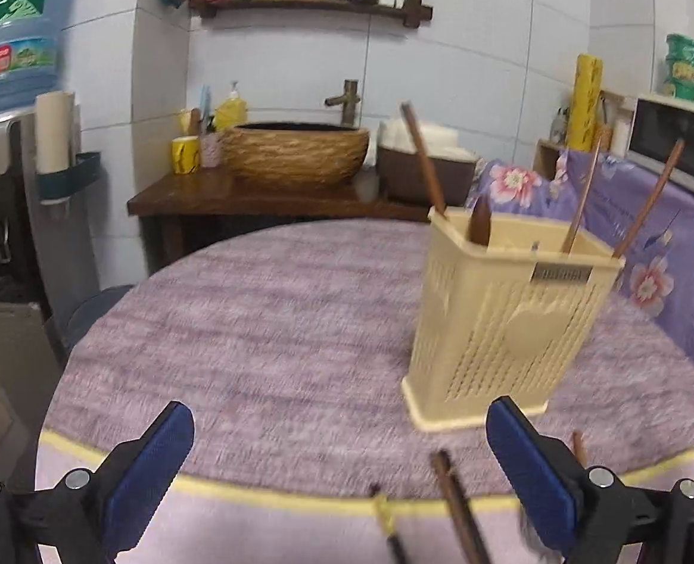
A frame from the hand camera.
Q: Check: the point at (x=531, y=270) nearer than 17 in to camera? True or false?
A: true
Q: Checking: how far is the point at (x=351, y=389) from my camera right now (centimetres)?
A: I'd say 30.5 cm.
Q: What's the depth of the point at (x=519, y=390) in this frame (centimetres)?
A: Roughly 26.7 cm.
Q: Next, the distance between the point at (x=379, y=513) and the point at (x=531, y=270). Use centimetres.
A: Approximately 18.1 cm.
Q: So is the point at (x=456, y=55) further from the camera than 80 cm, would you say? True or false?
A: true
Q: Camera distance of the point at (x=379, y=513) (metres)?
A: The depth is 0.202 m.
